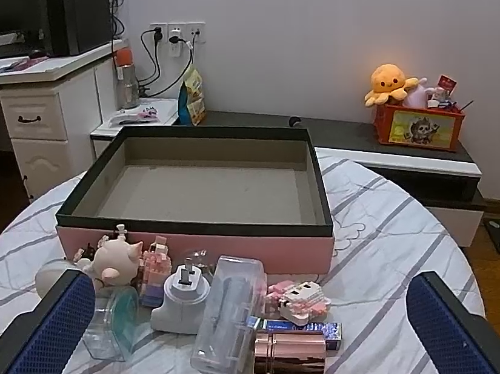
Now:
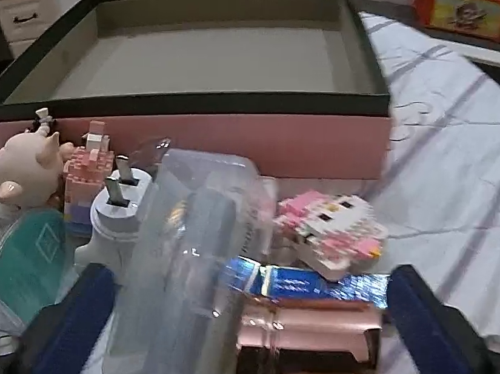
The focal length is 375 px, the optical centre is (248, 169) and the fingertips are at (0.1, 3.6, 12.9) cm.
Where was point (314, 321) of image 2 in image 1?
[294, 339]
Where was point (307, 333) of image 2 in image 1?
[291, 345]
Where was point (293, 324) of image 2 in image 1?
[282, 341]
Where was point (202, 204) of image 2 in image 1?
[235, 283]
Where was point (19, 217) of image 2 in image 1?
[112, 291]
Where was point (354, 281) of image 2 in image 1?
[312, 325]
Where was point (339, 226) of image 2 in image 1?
[303, 296]
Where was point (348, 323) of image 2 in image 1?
[314, 340]
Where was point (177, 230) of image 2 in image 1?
[221, 297]
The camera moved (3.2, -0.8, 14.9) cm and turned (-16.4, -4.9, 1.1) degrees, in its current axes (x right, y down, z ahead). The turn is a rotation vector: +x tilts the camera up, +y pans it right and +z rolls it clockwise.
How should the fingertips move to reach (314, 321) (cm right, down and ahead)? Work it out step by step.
Match in image 1: (294, 339)
Lens distortion: too large to triangulate
Depth ~ 12.5 cm
Right of the camera ~ 2.4 cm
Down from the camera ~ 5.4 cm
Offset = (right, down, depth) - fingertips = (2.4, 5.4, 12.5) - (0.1, 3.6, 12.9) = (2.3, 1.8, -0.4) cm
If I closed now, would that point be between the fingertips? maybe
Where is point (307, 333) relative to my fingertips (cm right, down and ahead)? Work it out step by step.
Match in image 1: (291, 345)
Lens distortion: too large to triangulate
Depth ~ 12.1 cm
Right of the camera ~ 2.1 cm
Down from the camera ~ 5.8 cm
Offset = (right, down, depth) - fingertips = (2.1, 5.8, 12.1) - (0.1, 3.6, 12.9) = (2.0, 2.2, -0.8) cm
If I closed now, would that point be between the fingertips? no
